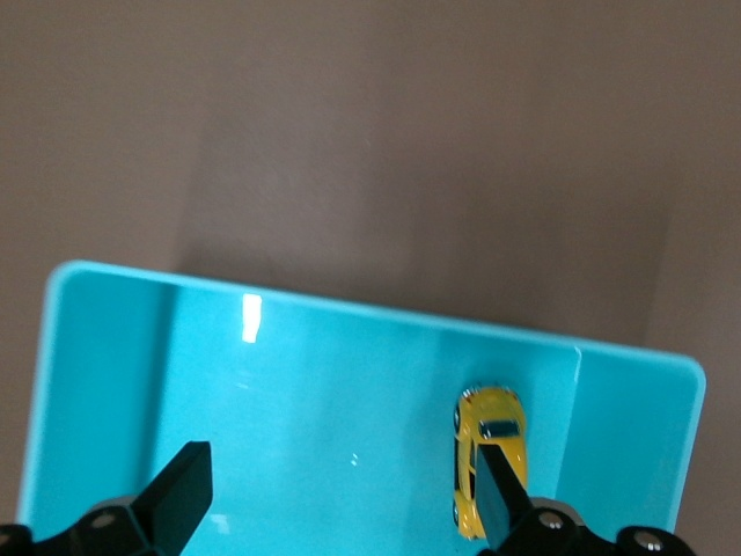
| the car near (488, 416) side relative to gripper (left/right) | right |
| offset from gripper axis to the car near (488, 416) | right 8 centimetres and down 3 centimetres |
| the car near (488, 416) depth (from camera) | 28 centimetres |
